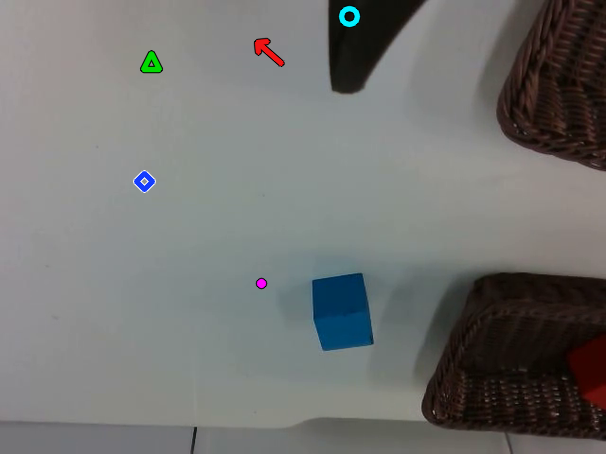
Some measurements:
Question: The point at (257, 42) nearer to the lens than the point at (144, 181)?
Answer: yes

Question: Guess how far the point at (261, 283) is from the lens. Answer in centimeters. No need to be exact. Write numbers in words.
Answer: fifty-six centimetres

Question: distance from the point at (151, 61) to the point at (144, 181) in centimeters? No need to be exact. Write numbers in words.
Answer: eleven centimetres

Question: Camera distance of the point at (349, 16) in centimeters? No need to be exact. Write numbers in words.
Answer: eight centimetres

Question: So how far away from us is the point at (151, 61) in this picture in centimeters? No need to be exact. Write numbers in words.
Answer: forty-one centimetres

